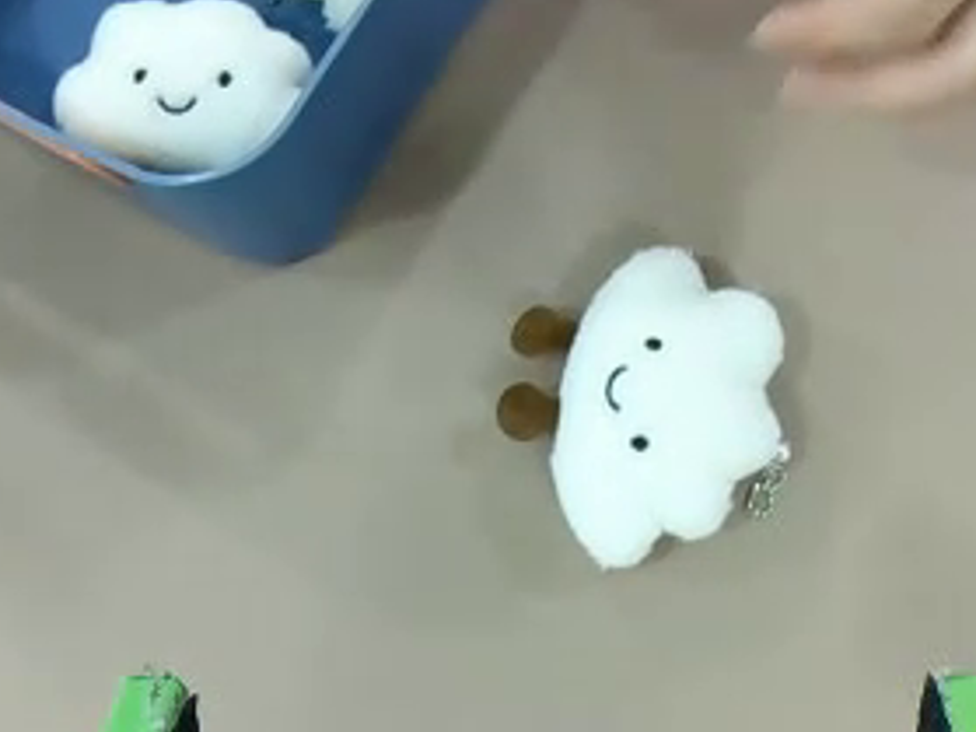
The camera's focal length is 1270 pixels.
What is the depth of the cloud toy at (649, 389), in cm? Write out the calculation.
True span: about 8.6 cm
Endpoints: (595, 289), (723, 523)
Apparent span = sqrt((723 - 595)^2 + (523 - 289)^2) = 267 px
Depth = focal length * true span / apparent span = 1270 * 8.6 / 267 = 40.9 cm
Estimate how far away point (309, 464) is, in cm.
44.5
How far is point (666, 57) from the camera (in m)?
0.472
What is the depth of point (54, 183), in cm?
48.7
